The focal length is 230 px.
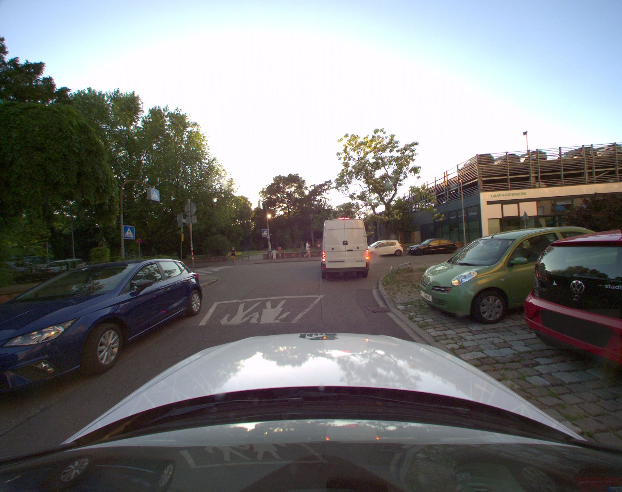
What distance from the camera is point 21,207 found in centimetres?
647

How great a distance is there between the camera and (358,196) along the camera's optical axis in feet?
77.9

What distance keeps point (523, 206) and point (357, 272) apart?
24.4 metres

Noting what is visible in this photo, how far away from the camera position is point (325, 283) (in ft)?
30.0

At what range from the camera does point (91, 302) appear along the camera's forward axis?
119 inches

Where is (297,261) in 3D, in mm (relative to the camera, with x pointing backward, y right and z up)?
(-22530, -1748, -1631)

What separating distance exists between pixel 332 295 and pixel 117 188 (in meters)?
7.99

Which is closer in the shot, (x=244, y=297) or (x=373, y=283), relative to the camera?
(x=244, y=297)

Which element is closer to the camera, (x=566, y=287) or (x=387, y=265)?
(x=566, y=287)

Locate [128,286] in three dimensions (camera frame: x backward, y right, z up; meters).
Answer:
(-3.64, -2.92, -0.65)

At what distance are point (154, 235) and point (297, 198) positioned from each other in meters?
22.1

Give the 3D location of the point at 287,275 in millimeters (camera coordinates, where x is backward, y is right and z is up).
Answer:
(-11826, -1408, -1544)

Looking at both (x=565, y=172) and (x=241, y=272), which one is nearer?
(x=241, y=272)

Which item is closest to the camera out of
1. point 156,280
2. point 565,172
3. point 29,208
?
point 156,280

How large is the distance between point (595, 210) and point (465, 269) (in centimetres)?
907

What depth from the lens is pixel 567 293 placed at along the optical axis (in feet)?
8.13

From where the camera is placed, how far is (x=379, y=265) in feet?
49.2

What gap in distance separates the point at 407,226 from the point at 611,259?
34735 millimetres

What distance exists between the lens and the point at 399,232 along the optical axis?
1392 inches

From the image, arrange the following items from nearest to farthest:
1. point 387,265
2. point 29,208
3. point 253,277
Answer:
point 29,208
point 253,277
point 387,265

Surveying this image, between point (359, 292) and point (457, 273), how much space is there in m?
3.42

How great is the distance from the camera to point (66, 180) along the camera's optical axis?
616 cm

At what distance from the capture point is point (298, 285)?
878 centimetres
